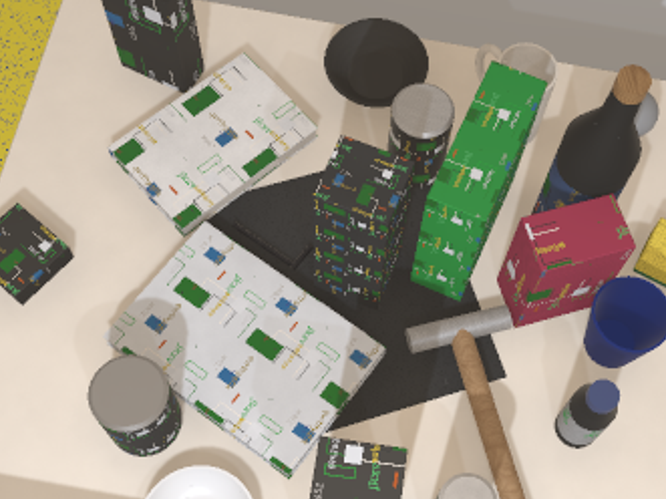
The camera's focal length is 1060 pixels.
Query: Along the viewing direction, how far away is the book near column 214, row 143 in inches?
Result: around 47.1 inches
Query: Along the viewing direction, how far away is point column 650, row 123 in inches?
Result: around 46.9 inches
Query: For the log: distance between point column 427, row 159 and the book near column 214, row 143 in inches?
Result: around 9.5 inches
